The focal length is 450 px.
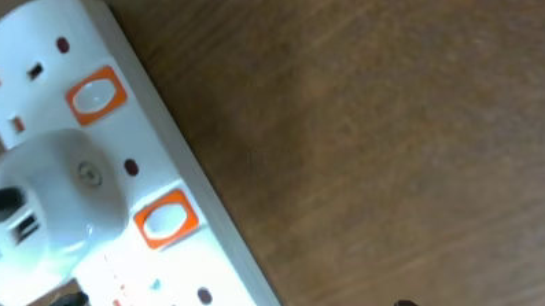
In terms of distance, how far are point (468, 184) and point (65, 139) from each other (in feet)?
0.44

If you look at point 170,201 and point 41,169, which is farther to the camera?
point 170,201

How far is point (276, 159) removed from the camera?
6.78 inches

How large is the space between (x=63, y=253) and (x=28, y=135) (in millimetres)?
61

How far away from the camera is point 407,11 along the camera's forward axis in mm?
151

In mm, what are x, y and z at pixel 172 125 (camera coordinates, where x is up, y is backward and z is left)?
(11, -175, 40)

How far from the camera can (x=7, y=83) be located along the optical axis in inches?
6.94

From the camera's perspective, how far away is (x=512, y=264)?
14.9 centimetres

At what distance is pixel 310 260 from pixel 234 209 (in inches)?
1.43

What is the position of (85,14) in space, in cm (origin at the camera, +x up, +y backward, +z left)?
(5.4, -16.7, 7.2)

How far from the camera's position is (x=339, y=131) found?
163 millimetres

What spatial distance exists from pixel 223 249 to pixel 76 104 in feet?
0.26

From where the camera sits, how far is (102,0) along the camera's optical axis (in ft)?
0.62

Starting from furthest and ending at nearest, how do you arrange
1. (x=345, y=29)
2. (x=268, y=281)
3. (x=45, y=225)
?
(x=268, y=281) > (x=345, y=29) > (x=45, y=225)

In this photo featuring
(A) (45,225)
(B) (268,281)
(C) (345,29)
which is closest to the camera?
(A) (45,225)

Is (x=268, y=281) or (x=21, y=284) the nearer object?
(x=21, y=284)

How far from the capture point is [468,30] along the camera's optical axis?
146mm

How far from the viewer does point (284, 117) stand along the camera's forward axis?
0.17 meters

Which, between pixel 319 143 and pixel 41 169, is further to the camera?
pixel 319 143

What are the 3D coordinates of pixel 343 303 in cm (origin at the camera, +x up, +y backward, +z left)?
(-5.7, -17.0, -2.7)

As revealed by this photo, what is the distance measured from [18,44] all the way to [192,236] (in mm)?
105

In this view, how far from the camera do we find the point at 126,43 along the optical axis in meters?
0.18

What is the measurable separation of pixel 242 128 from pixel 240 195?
0.088ft
